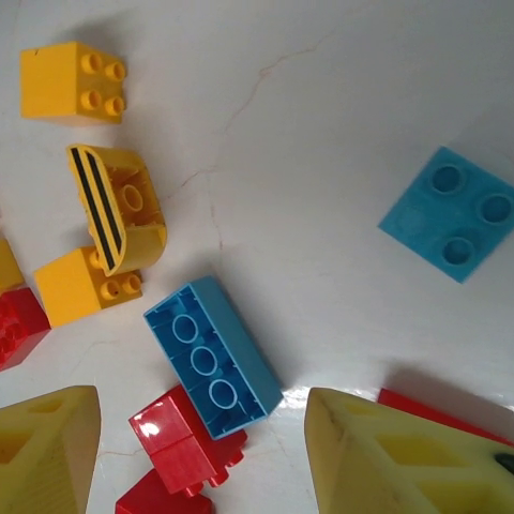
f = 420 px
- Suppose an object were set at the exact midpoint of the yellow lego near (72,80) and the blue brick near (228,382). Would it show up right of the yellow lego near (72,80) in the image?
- yes
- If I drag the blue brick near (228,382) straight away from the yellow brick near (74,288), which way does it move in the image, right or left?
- right
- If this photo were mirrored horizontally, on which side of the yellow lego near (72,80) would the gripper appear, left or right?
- left
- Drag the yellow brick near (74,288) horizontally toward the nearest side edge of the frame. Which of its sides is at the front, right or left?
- left
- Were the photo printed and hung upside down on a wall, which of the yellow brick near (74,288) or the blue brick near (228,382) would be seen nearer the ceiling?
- the blue brick
